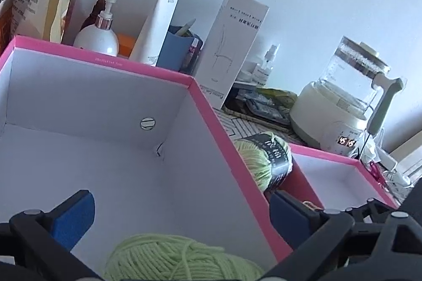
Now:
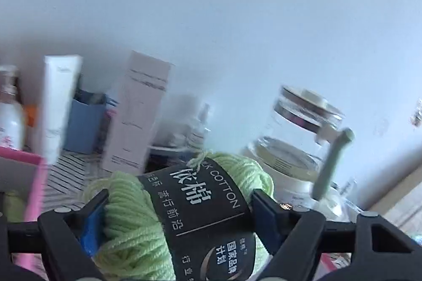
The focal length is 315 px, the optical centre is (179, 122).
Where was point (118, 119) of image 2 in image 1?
[209, 52]
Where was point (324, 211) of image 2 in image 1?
[364, 148]
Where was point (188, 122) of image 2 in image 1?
[254, 60]
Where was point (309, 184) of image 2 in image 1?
[365, 123]
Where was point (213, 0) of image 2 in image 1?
out of view
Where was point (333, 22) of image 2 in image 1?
out of view
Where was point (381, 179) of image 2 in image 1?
[395, 131]
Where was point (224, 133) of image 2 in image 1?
[282, 73]
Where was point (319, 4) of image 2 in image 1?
out of view
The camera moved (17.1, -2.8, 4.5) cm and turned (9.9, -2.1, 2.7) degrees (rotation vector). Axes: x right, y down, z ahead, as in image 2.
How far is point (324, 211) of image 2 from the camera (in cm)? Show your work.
In image 1: (364, 148)
Lens distortion: too large to triangulate
Depth by eye ≈ 56.4 cm
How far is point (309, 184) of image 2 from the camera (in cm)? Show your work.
In image 1: (365, 123)
Lens distortion: too large to triangulate
Depth by eye ≈ 49.1 cm
